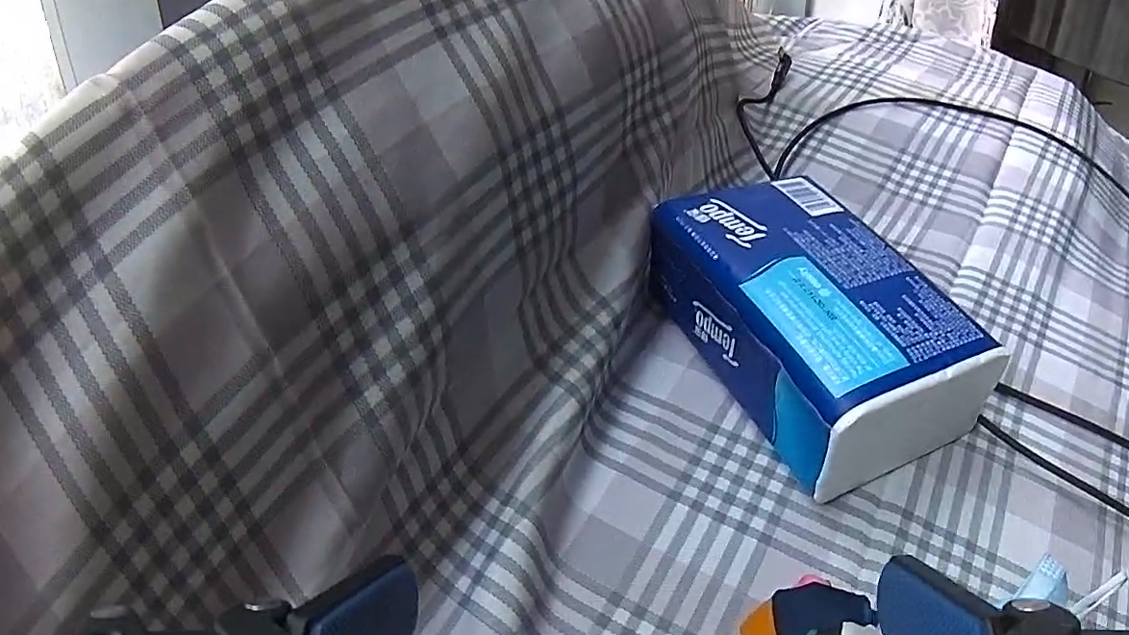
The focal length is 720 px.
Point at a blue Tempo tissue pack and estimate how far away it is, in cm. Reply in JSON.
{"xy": [857, 367], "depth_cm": 26.9}
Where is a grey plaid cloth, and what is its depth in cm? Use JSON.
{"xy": [301, 297], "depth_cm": 20.0}
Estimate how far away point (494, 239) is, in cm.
26.4
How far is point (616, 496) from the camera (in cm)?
29.8
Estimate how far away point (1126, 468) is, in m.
0.309
